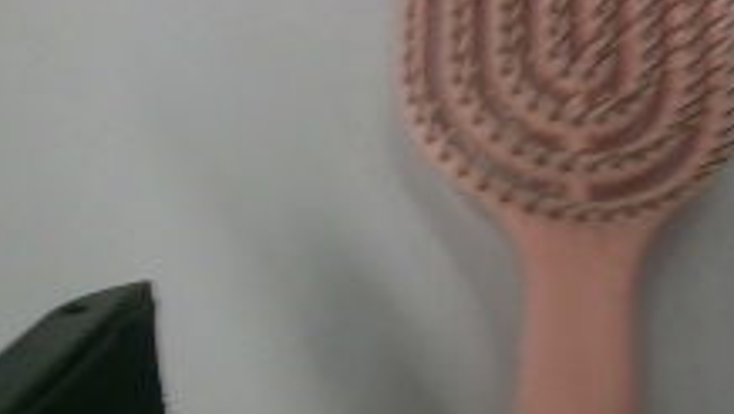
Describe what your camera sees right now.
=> A pink hairbrush with dark bristles and curved slots in its head lies on a plain, light grey surface, with its handle toward the bottom of the view. A dark piece that looks like part of my gripper pokes in at the lower left corner. The picture is a little blurry, and there are soft shadows on the surface.
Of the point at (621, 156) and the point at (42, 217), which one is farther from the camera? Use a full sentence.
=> Between the point at (42, 217) and the point at (621, 156), the one lying at greater depth is the point at (42, 217).
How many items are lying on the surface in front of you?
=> Just one
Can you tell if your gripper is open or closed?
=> It looks open, though only one finger shows
